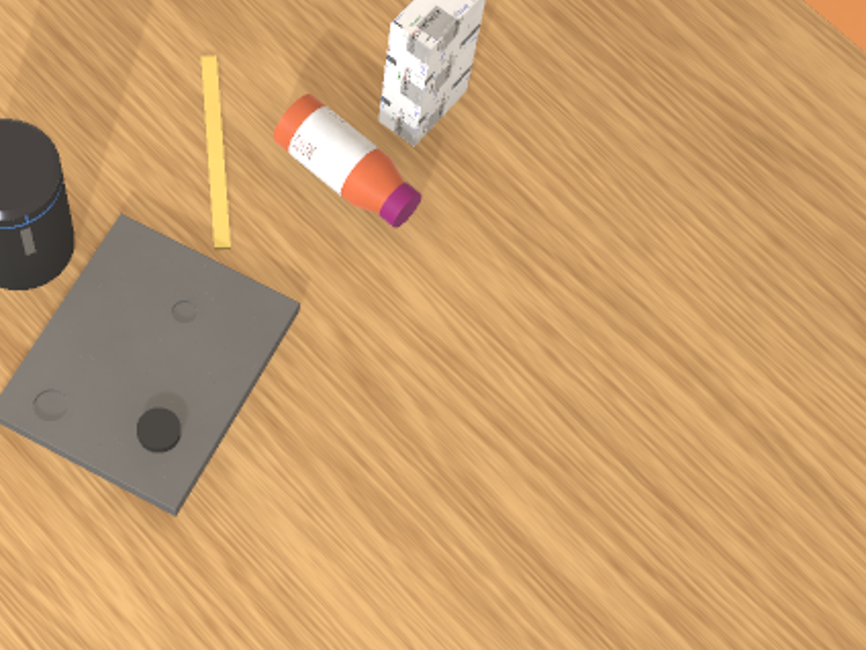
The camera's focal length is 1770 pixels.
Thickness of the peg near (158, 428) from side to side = 1.1 inches
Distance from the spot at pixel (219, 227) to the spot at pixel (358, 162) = 4.2 inches
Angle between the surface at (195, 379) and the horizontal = 0 deg
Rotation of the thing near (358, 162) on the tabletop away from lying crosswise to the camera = 41 deg
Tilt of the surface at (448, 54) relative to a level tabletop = 90 deg
